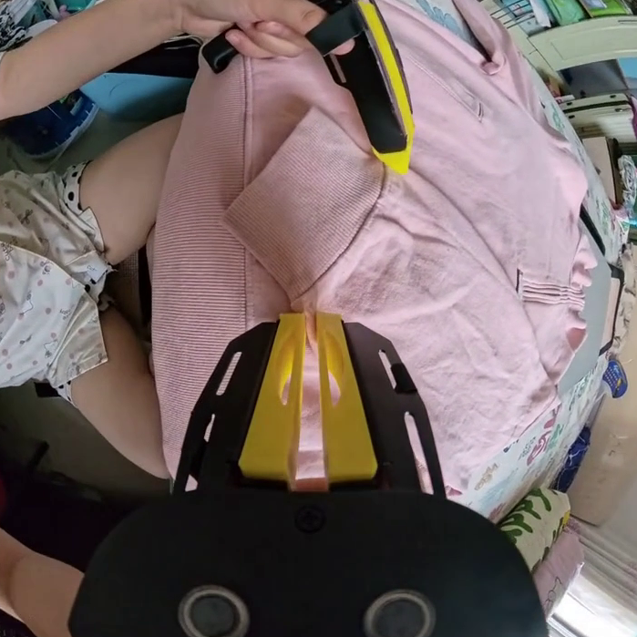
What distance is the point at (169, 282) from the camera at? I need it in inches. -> 8.2 in.
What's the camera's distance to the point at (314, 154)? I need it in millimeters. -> 187 mm.
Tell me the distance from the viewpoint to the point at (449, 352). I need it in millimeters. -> 319 mm.
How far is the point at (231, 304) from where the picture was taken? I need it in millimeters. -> 213 mm.
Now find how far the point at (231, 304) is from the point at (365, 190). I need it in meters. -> 0.157 m.
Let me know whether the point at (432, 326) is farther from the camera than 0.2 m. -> Yes.
